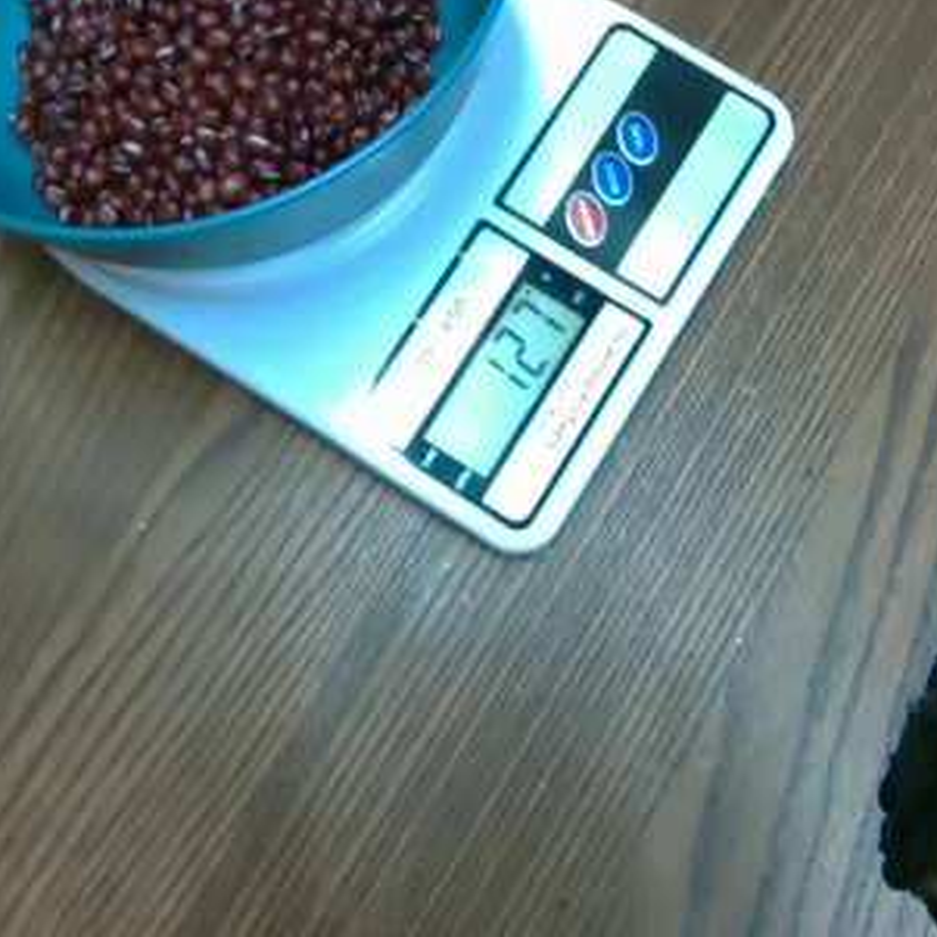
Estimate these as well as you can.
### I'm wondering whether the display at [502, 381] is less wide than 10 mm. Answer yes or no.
no

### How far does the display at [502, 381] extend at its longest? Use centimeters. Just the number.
5.1

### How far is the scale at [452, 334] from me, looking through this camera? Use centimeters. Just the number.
27.7

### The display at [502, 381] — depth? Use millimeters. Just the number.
274

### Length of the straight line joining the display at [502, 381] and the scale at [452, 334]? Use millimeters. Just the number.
19

